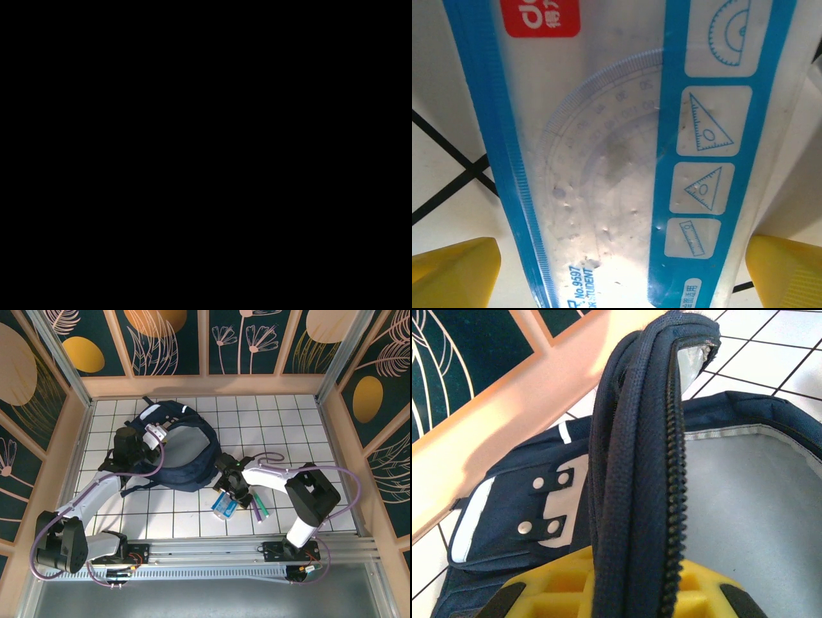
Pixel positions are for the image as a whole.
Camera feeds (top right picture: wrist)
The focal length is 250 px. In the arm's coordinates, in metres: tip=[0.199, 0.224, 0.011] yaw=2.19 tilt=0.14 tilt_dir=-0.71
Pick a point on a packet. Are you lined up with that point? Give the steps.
Packet: at (617, 147)
Where the gripper would land: (622, 250)
Gap right in the image ~ -0.001 m
Gap up in the image ~ 0.044 m
Image right, in the arm's axes = (cos(yaw), sin(yaw)) = (cos(2.19), sin(2.19)) = (-0.580, 0.814)
Image up, in the arm's axes = (-sin(yaw), cos(yaw)) = (-0.814, -0.580)
Move = gap right * image right + gap up * image up = -0.001 * (-0.580, 0.814) + 0.044 * (-0.814, -0.580) = (-0.035, -0.026) m
Target = tip + move = (0.199, 0.224) + (-0.035, -0.026) = (0.164, 0.198) m
Distance to move = sqrt((-0.035)**2 + (-0.026)**2) = 0.044 m
Lined up (within 0.02 m)? 0.044 >= 0.02, so no
